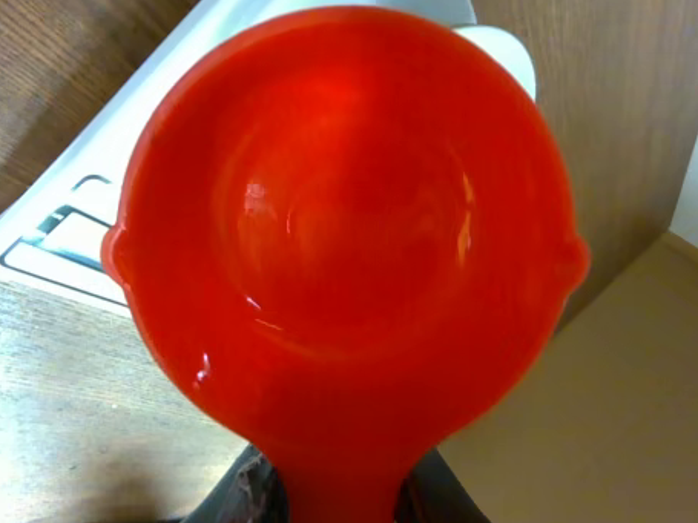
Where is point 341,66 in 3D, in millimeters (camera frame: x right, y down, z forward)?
(-1, -31, 79)

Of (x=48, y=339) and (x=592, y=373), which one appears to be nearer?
(x=48, y=339)

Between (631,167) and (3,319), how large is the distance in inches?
24.34

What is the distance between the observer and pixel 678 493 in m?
0.742

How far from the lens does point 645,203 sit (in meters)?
0.696

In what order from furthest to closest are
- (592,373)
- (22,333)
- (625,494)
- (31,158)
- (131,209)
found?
(592,373) > (625,494) > (22,333) > (31,158) > (131,209)

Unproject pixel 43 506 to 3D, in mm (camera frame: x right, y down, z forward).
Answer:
(-211, 170, 341)

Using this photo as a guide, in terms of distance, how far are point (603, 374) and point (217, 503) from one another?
89.9cm

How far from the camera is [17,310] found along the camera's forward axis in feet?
0.763

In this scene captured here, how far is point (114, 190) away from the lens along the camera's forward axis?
0.198 metres

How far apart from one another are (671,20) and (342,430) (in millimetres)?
488

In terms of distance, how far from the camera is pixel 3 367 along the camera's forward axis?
248 millimetres

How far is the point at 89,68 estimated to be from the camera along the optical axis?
185 mm

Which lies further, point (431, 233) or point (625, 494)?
point (625, 494)

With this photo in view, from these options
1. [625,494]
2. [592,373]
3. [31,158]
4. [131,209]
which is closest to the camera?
[131,209]

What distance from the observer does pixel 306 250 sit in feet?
0.294

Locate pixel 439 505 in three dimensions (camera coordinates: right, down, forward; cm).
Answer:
(1.1, 3.1, 6.2)

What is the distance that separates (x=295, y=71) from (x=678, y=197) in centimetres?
88.7

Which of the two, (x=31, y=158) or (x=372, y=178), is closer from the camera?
(x=372, y=178)

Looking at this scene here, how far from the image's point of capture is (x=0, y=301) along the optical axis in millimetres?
224

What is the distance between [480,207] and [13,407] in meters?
0.289

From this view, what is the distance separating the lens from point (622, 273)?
87.1 centimetres

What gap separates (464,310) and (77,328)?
0.238 m
